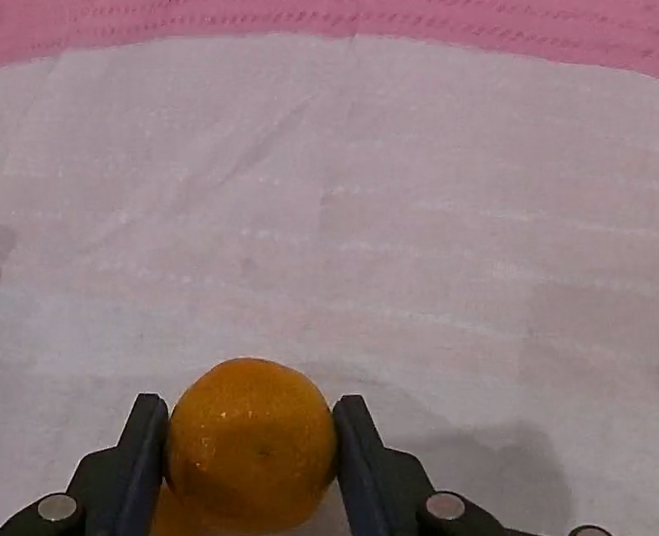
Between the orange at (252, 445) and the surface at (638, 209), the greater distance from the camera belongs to the surface at (638, 209).
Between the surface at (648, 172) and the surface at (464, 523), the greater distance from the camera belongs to the surface at (648, 172).
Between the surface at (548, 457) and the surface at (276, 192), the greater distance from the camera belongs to the surface at (276, 192).
